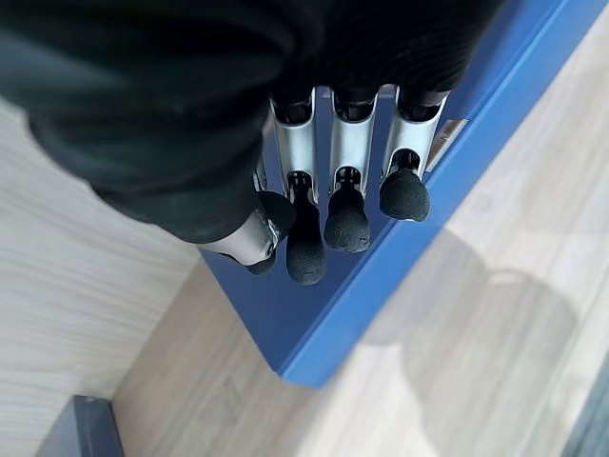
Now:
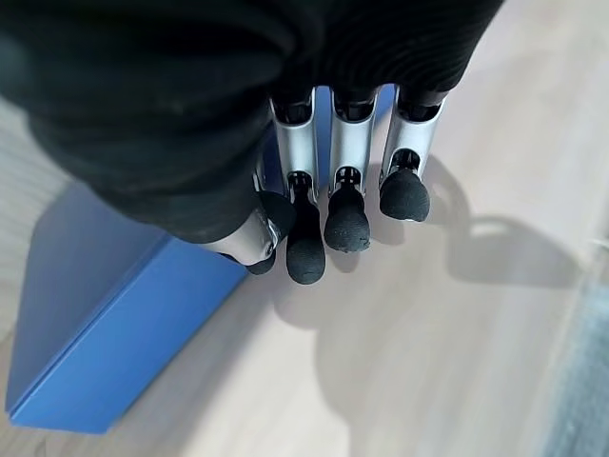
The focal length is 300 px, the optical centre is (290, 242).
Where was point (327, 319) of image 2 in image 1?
[406, 296]
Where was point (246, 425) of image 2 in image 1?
[349, 370]
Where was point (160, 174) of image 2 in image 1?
on the gripper
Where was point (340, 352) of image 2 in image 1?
[418, 319]
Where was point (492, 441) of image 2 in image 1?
[537, 373]
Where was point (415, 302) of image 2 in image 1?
[477, 281]
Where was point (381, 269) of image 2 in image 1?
[447, 257]
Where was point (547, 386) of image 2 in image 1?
[578, 336]
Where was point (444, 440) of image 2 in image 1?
[502, 374]
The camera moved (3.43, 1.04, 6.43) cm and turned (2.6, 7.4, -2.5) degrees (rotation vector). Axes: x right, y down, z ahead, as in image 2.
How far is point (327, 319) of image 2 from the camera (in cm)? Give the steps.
Match in image 1: (406, 296)
Lens distortion: small
Corrected for the turn = (406, 296) rotated by (-2.6, -7.4, 2.5) degrees = (362, 312)
Shift in x = 362 - 327 = 35 px
Pixels from centre = 362 - 290 = 72 px
Depth = (focal length * move right - pixels from centre * move ahead) / shift = (300 * 3.43 - 72 * 6.43) / 35 = (1029 - 462.96) / 35 = 566.04 / 35 = 16.2 cm
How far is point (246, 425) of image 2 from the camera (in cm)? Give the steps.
Match in image 1: (349, 370)
Lens distortion: small
Corrected for the turn = (349, 370) rotated by (-2.6, -7.4, 2.5) degrees = (304, 386)
Shift in x = 304 - 246 = 58 px
Pixels from centre = 304 - 290 = 14 px
Depth = (focal length * move right - pixels from centre * move ahead) / shift = (300 * 3.43 - 14 * 6.43) / 58 = (1029 - 90.02) / 58 = 938.98 / 58 = 16.2 cm
